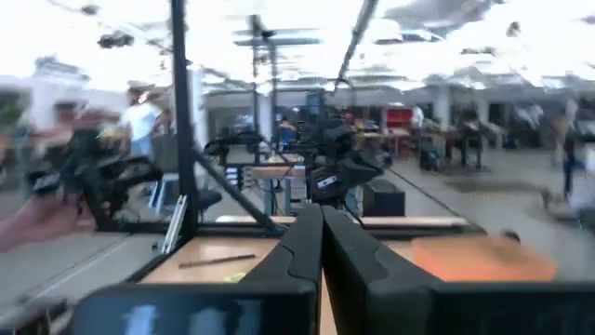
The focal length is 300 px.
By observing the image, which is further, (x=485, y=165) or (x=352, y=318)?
(x=485, y=165)

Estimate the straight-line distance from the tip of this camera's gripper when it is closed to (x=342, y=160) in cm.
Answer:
48.9

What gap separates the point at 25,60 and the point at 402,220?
476.9 cm

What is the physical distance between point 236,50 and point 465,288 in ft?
14.683

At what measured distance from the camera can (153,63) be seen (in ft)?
13.537

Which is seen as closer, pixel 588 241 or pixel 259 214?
pixel 259 214

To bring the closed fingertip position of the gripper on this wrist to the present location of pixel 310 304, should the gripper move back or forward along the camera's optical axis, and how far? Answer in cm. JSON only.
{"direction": "back", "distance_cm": 7.3}

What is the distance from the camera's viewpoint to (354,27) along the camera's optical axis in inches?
158.51

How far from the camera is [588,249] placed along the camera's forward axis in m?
2.420

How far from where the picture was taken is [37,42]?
3.667 m

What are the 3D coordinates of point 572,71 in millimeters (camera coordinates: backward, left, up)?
(-4233, -3905, 1356)

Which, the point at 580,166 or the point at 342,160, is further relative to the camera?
the point at 580,166

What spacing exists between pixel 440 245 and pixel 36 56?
4.893 m

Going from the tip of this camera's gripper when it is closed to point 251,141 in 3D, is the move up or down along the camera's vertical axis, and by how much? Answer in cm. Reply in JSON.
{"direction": "up", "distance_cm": 22.7}

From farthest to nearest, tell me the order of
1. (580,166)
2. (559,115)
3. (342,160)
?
(559,115)
(580,166)
(342,160)

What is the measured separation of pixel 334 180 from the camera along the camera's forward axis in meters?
0.587

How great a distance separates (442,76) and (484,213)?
228.0cm

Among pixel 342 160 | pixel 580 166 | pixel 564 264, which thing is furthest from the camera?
pixel 580 166

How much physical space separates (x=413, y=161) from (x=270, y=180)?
3.422 meters

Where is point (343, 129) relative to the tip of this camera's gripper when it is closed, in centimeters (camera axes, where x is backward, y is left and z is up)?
(-50.1, -8.4, 9.4)

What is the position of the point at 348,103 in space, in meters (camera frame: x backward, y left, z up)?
(-4.649, -0.796, 0.974)

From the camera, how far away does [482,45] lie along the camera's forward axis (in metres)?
4.191

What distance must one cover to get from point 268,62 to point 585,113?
148.39 inches

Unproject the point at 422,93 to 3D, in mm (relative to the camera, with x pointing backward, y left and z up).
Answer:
(-4630, -1941, 1132)

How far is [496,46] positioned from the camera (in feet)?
13.706

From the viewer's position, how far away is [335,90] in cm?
451.6

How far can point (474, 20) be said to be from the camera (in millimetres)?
3938
